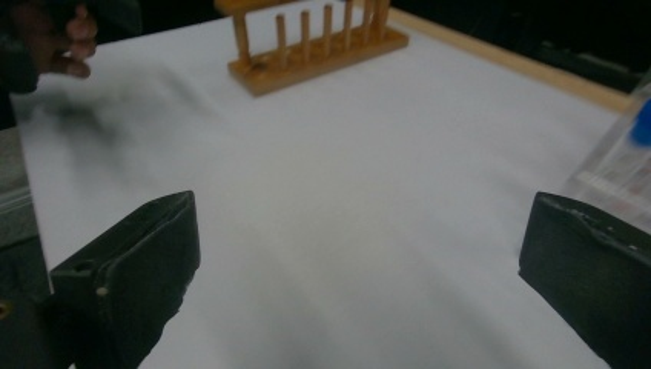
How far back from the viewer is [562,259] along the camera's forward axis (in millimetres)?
75

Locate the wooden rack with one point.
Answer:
(315,42)

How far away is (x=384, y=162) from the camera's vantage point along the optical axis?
29.5cm

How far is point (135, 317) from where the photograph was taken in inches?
2.41

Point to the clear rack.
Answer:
(622,165)

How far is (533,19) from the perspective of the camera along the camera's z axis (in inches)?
57.78

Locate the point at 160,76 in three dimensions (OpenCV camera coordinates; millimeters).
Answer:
(-199, -131, 403)

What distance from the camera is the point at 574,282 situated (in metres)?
0.072

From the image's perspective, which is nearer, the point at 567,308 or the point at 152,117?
the point at 567,308

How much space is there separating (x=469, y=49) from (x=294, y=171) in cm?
38.6

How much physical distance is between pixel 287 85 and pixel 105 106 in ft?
0.645

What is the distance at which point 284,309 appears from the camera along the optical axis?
0.655 feet

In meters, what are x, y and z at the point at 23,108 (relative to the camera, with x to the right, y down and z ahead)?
(-0.315, -0.079, 0.346)

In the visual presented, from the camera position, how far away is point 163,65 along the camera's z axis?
42.2cm

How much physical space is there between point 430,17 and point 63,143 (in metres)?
1.539

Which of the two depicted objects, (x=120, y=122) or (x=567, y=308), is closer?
(x=567, y=308)

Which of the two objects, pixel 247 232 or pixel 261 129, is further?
pixel 261 129

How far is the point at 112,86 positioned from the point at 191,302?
30.6 centimetres

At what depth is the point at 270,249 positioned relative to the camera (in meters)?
0.230
